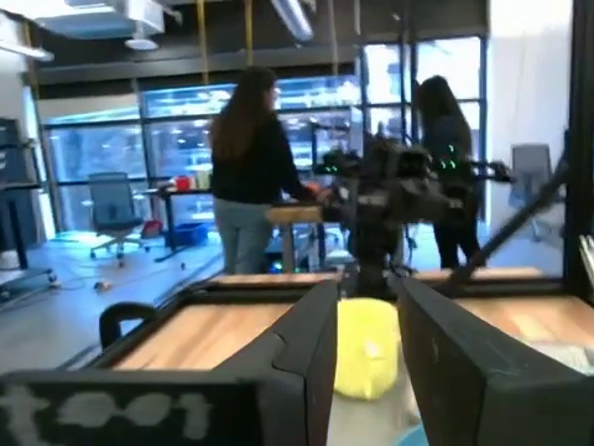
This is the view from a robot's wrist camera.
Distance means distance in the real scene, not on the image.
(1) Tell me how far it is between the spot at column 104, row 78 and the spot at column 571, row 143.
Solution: Roughly 538.6 centimeters
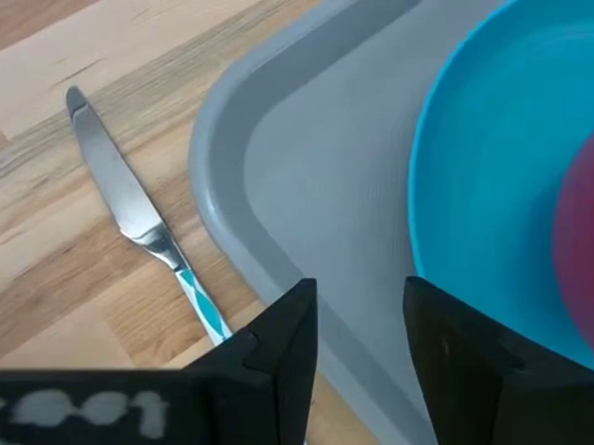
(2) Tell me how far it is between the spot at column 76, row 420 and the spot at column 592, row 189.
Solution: Roughly 14.8 centimeters
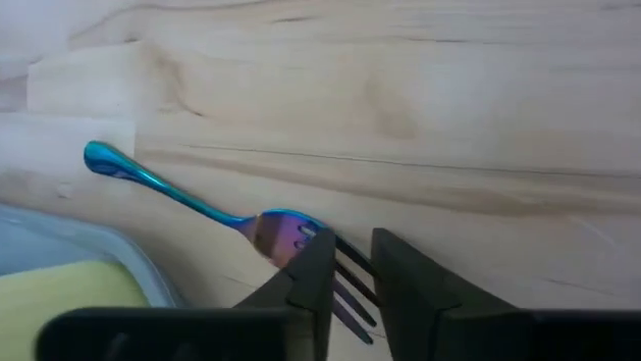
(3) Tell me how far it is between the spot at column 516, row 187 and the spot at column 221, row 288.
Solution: Roughly 12.3 centimeters
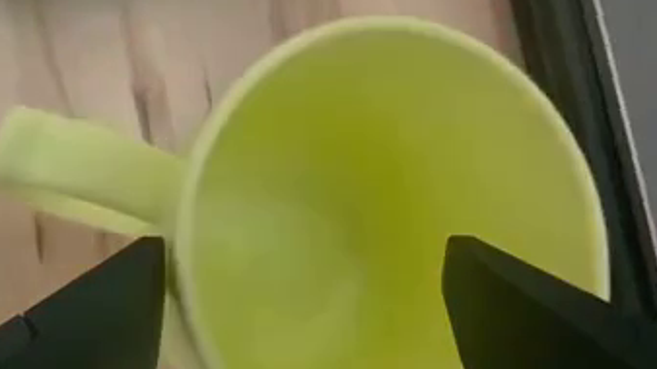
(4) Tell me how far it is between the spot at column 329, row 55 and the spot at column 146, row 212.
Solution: Roughly 4.7 centimeters
